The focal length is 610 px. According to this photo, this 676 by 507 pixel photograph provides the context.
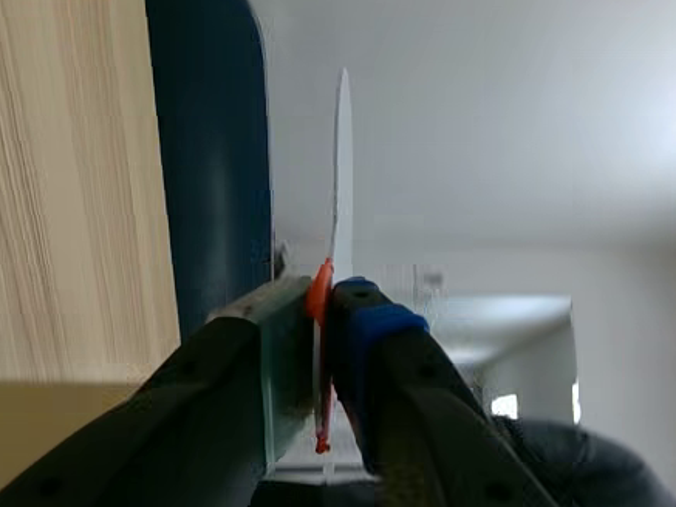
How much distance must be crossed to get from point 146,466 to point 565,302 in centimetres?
277.0

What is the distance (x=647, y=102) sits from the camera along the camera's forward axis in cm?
164.6

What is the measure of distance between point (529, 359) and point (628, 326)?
0.592 metres

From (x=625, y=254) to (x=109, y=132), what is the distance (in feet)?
8.720

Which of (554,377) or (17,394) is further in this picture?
(554,377)

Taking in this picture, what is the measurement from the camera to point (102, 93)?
1.331ft

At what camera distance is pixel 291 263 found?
2.726m

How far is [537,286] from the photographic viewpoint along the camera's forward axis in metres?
2.642

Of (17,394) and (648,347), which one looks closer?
(17,394)

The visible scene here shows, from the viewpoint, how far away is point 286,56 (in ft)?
5.139

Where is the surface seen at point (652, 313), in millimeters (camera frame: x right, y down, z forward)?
(1382, 260, 2551)

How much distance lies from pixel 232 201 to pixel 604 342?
7.693 feet

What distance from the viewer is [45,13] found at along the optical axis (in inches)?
13.14

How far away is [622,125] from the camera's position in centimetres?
176.0

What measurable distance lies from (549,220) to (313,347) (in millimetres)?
2448

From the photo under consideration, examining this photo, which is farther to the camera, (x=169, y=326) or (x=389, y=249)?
(x=389, y=249)

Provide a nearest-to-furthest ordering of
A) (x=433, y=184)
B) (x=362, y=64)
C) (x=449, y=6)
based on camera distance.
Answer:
(x=449, y=6)
(x=362, y=64)
(x=433, y=184)

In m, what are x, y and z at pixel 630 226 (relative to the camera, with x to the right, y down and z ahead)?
(1.204, -0.114, 2.414)

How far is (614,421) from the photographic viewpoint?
243.0 centimetres

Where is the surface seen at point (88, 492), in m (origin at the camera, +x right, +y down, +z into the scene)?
(-0.026, 0.025, 0.063)

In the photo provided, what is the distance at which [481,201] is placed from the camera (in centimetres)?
228.9

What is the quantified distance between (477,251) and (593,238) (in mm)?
503

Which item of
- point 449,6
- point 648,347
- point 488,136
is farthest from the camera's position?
point 648,347
